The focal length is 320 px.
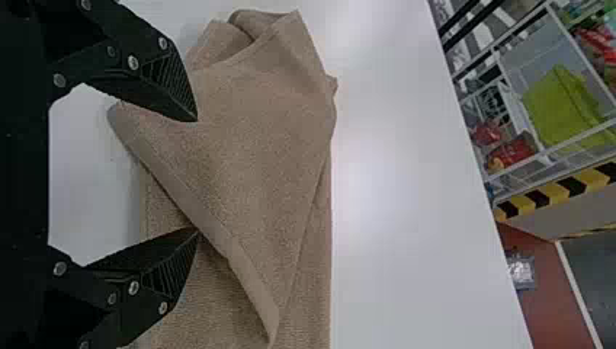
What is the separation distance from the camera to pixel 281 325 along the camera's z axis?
0.26 m

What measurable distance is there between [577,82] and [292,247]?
5.634 ft

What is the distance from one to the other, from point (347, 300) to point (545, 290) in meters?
2.54

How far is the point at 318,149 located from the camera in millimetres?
330

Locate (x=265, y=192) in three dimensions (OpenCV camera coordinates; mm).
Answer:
(-42, 17, 282)

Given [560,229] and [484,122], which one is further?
[560,229]

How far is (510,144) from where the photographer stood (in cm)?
153.2

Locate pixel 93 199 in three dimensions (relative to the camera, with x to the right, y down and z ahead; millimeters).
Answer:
(-162, 20, 231)

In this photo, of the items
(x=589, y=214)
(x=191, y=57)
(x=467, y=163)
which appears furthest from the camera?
(x=589, y=214)

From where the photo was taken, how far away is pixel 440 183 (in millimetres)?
491

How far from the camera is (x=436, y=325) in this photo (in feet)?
1.16

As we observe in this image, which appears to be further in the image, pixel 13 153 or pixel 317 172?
pixel 317 172

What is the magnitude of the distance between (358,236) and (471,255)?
207mm

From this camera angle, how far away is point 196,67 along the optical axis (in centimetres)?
31.6

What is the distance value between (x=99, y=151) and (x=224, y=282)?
14.4cm

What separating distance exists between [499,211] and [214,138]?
7.655 feet

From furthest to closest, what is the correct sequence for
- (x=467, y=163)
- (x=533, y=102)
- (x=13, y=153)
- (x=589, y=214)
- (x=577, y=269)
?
(x=577, y=269) > (x=589, y=214) > (x=533, y=102) > (x=467, y=163) > (x=13, y=153)

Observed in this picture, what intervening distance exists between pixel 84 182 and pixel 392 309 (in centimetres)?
30.5

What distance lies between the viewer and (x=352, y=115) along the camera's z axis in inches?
17.68

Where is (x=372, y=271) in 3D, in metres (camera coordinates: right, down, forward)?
(0.065, 0.106, 0.341)

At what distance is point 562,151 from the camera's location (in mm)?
1331

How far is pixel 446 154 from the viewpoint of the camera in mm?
542

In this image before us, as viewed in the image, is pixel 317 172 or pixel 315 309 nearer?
pixel 315 309
